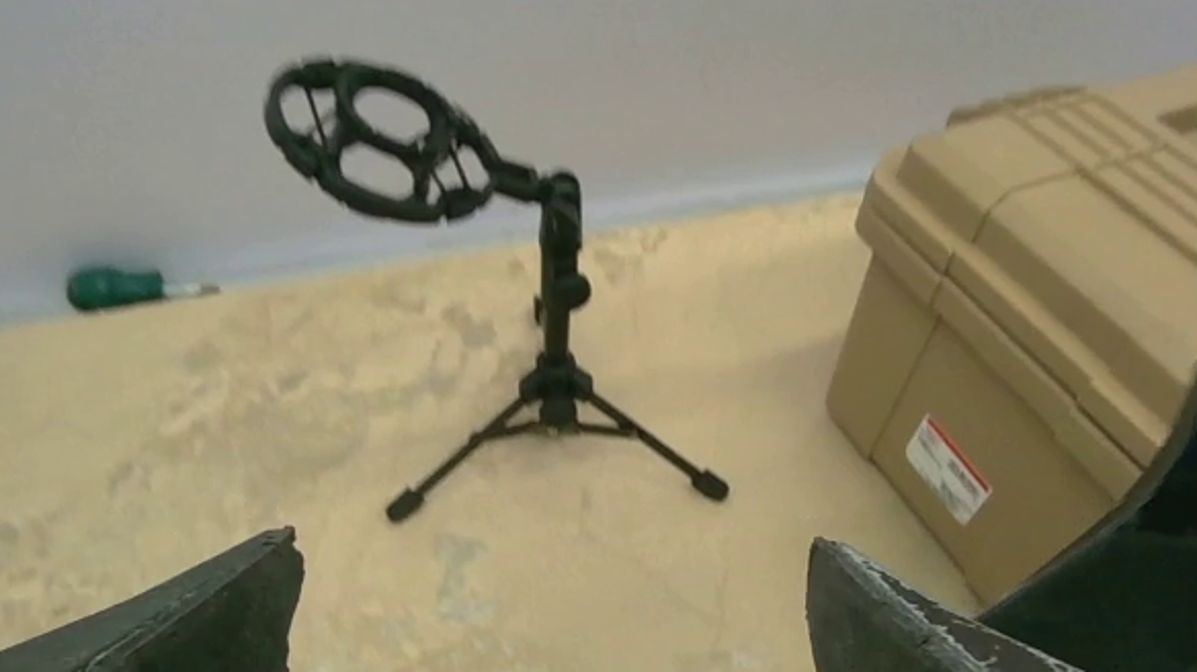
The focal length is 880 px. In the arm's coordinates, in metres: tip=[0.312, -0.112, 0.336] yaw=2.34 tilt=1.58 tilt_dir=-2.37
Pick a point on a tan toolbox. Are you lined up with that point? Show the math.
Tan toolbox: pixel (1085, 261)
Where the gripper would land, going straight down: below the image
Error right in the image ≈ 0.219 m
Error up in the image ≈ 0.216 m
Image right, in the arm's axes = (cos(yaw), sin(yaw)) = (cos(2.34), sin(2.34)) = (-0.696, 0.718)
Image up, in the arm's axes = (-sin(yaw), cos(yaw)) = (-0.718, -0.696)
Move = error right · image right + error up · image up = 0.219 · (-0.696, 0.718) + 0.216 · (-0.718, -0.696) = (-0.308, 0.007) m
Goal = tip + move = (0.312, -0.112) + (-0.308, 0.007) = (0.004, -0.105) m
Distance to move = √((-0.308)² + 0.007²) = 0.308 m
Lined up (within 0.02 m)? 0.308 ≥ 0.02, so no
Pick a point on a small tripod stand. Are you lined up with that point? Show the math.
Small tripod stand: pixel (554, 388)
Where the gripper would land, going straight down: below the image
Error right in the image ≈ -0.007 m
Error up in the image ≈ 0.266 m
Image right, in the arm's axes = (cos(yaw), sin(yaw)) = (cos(2.34), sin(2.34)) = (-0.696, 0.718)
Image up, in the arm's axes = (-sin(yaw), cos(yaw)) = (-0.718, -0.696)
Move = error right · image right + error up · image up = -0.007 · (-0.696, 0.718) + 0.266 · (-0.718, -0.696) = (-0.186, -0.190) m
Goal = tip + move = (0.312, -0.112) + (-0.186, -0.190) = (0.126, -0.302) m
Distance to move = √((-0.186)² + (-0.190)²) = 0.266 m
Lined up (within 0.02 m)? 0.266 ≥ 0.02, so no
